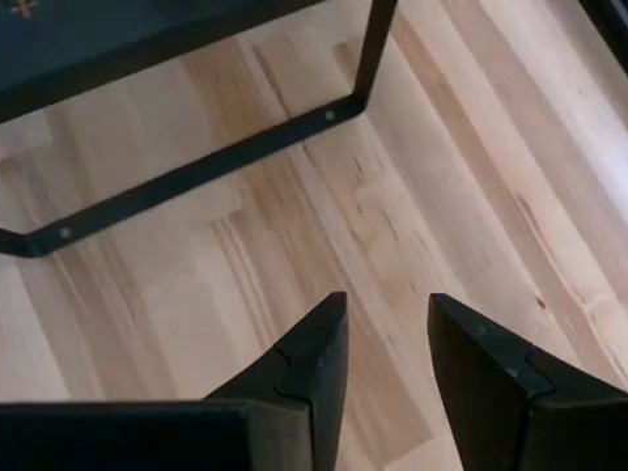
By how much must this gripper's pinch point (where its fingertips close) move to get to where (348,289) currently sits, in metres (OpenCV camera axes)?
(0.000, 0.014, 0.146)

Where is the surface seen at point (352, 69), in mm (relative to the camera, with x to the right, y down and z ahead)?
(26, -110, 280)

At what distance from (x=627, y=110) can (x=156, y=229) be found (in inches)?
12.70

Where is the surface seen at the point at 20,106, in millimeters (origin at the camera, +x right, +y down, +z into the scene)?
(-87, -38, 134)

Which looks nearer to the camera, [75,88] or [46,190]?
[75,88]

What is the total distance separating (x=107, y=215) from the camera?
0.856 feet

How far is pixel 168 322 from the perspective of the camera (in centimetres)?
25.0

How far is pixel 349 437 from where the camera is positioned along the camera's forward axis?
0.780ft

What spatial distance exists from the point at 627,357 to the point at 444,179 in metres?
0.160

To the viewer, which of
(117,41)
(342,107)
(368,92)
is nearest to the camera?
(117,41)

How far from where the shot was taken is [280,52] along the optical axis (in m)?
0.282

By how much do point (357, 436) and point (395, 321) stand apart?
0.068 metres

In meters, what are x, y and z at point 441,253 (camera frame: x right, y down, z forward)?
(0.080, 0.011, 0.257)

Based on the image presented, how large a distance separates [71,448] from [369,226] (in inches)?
9.09

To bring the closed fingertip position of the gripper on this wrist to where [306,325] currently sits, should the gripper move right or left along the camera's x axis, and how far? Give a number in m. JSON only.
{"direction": "left", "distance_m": 0.022}

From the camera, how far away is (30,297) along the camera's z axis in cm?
25.2

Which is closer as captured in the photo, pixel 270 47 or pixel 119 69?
pixel 119 69

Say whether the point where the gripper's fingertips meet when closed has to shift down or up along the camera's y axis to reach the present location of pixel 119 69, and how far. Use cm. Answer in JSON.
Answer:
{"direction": "up", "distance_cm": 7.0}

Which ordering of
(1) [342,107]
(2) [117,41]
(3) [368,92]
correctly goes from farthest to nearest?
(1) [342,107], (3) [368,92], (2) [117,41]

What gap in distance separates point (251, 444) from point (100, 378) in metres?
0.244

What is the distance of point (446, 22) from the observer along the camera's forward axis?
0.941 feet

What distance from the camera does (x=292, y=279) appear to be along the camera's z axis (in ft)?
0.836

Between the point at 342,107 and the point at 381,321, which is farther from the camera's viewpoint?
the point at 342,107

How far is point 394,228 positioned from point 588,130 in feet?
0.504

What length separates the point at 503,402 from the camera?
2.49 inches

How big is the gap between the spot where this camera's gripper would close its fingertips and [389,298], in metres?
0.148

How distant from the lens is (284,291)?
0.831ft
